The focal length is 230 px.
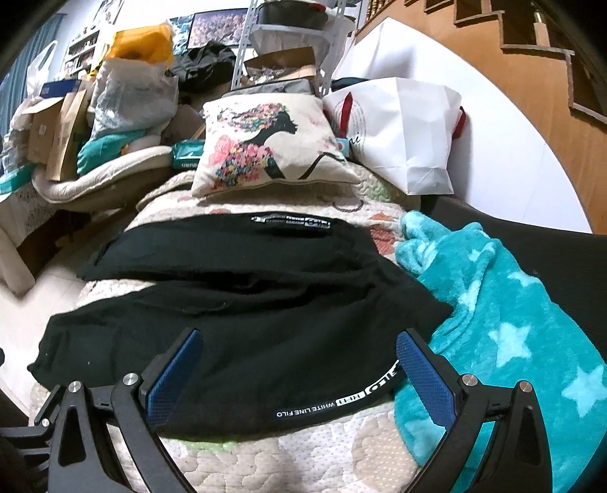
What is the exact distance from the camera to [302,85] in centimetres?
70.2

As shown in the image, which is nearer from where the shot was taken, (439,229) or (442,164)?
(439,229)

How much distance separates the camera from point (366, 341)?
23.8cm

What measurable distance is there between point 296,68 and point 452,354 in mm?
1177

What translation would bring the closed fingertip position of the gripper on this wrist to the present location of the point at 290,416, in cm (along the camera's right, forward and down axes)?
(-1.0, 3.8, 9.6)

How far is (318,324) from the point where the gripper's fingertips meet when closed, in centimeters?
13.2

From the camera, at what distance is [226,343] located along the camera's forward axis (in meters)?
0.220

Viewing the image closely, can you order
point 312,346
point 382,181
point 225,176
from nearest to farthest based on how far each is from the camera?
point 312,346, point 225,176, point 382,181

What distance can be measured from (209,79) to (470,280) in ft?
3.949

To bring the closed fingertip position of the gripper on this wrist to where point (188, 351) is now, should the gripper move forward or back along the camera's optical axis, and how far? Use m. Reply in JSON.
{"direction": "back", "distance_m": 0.039}

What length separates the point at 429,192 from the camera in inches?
20.77

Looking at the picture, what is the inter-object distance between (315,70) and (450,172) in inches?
25.98

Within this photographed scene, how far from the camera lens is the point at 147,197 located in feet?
1.685

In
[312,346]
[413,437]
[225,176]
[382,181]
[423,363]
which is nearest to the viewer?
[423,363]

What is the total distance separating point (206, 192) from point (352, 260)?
336 mm

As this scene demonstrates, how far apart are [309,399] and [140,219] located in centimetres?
47.2

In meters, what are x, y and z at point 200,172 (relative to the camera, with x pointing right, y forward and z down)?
(-0.221, 0.457, -0.196)

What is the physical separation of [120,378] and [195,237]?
0.841 feet

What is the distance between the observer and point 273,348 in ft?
0.732

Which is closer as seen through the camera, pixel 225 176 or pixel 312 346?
pixel 312 346

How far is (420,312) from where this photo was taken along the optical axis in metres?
0.224

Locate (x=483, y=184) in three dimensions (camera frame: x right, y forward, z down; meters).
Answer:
(0.511, 0.478, -0.214)

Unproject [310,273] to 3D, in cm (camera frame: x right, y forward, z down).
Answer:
(1.2, 30.3, 1.6)

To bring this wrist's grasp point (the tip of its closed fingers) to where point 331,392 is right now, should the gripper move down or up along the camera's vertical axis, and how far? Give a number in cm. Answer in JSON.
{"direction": "down", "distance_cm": 8.5}

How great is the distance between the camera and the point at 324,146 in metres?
0.503

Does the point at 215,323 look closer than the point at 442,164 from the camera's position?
Yes

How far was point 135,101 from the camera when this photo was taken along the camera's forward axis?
520mm
